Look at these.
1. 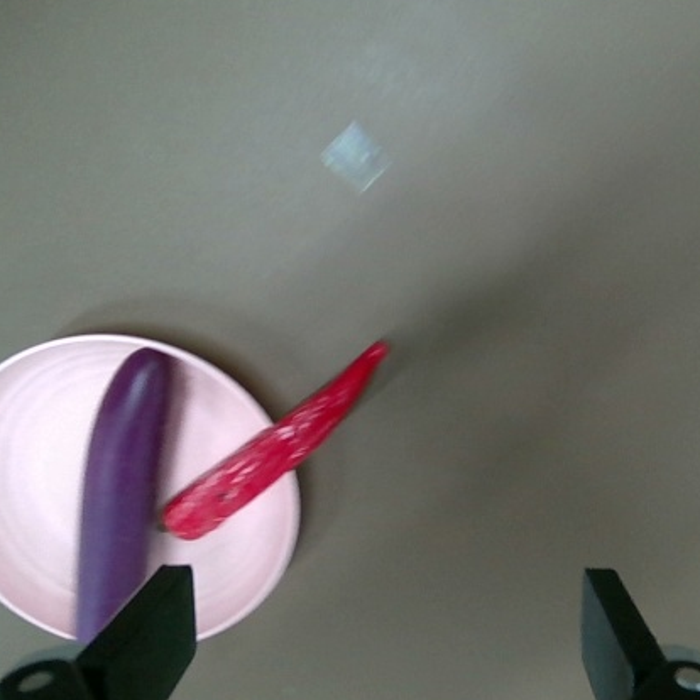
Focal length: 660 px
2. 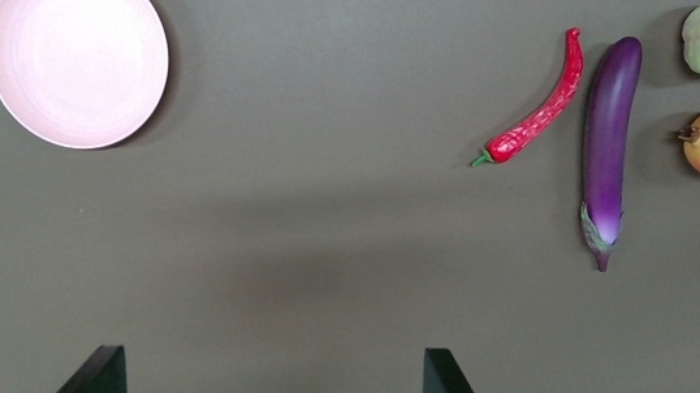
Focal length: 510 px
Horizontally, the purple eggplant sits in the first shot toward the left.
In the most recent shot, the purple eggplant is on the right.
